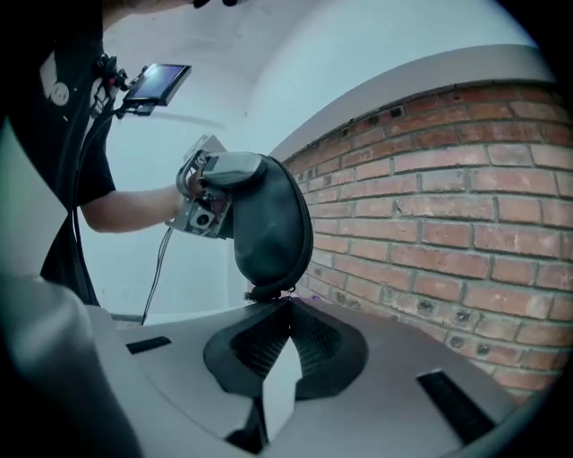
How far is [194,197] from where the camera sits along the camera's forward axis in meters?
0.150

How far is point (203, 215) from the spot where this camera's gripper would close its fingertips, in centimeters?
13.9

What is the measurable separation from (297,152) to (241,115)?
1.317 m

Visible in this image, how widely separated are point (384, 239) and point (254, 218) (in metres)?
0.345

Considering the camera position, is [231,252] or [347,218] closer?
[347,218]

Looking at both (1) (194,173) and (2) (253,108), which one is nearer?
(1) (194,173)

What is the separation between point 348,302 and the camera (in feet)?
1.241

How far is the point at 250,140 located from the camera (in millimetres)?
940

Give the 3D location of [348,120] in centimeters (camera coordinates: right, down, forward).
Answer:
(19.2, -35.9, 34.4)

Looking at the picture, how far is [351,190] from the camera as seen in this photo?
0.400 meters

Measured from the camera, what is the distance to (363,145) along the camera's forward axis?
357 mm

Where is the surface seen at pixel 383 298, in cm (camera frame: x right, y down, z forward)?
(24.9, 17.9, 29.2)

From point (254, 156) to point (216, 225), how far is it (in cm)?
11.7

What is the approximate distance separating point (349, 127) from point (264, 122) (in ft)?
1.912

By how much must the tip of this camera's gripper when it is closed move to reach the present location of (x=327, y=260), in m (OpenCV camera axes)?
(0.142, 0.055, 0.361)

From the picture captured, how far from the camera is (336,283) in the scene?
0.426m

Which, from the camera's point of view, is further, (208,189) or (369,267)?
(369,267)

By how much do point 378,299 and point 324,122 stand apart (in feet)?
1.859

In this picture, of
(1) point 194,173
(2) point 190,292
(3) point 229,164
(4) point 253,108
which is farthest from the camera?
(2) point 190,292

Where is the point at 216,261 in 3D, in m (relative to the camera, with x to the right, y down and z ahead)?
(-0.764, 0.323, 1.285)

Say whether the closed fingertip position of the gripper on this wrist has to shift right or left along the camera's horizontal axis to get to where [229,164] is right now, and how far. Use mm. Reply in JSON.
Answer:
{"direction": "left", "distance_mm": 48}

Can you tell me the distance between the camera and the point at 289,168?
715 mm

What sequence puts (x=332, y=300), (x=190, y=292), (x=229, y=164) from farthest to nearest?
(x=190, y=292) → (x=332, y=300) → (x=229, y=164)

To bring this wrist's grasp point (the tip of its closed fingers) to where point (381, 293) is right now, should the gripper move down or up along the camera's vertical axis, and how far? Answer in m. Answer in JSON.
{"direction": "down", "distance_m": 0.115}

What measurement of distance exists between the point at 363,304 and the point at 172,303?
65.52 inches

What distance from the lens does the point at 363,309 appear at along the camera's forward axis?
1.102 feet

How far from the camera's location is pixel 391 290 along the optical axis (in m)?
0.279
